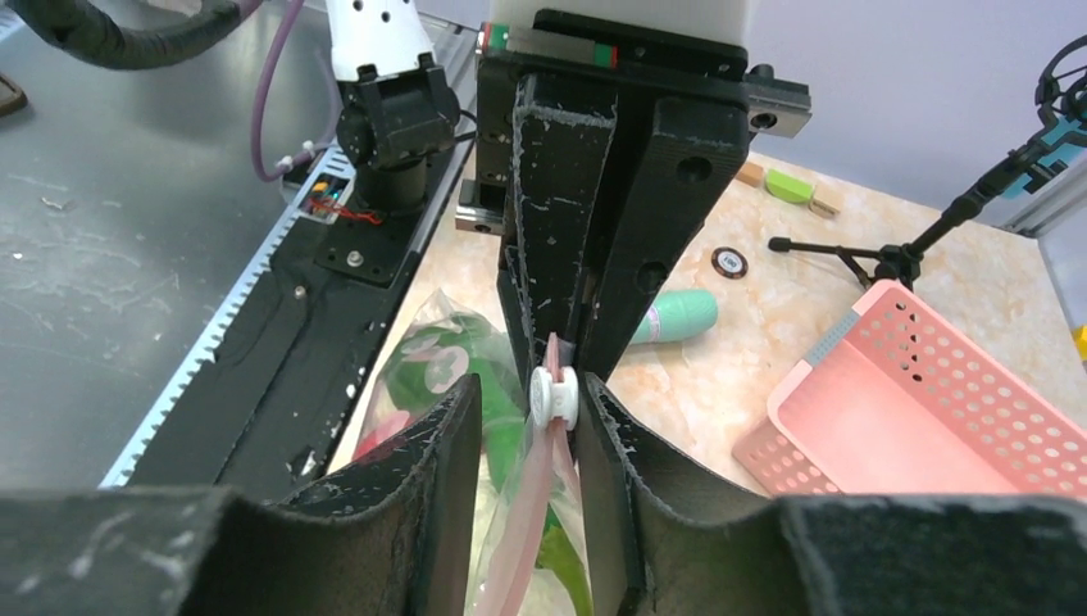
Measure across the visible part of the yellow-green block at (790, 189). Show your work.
True size ≈ 5.7 cm
Endpoints: (765, 179), (811, 198)
Size in the image = √((811 - 765)² + (198 - 179)²) = 50 px
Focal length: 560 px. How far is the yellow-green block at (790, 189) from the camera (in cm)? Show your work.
Distance = focal length × true size / size in the image = 560 × 5.7 / 50 = 63.8 cm
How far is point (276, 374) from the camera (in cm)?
42.6
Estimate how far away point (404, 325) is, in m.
0.471
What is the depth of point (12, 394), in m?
0.381
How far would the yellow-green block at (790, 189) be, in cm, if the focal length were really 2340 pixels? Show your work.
Distance = focal length × true size / size in the image = 2340 × 5.7 / 50 = 266.8 cm
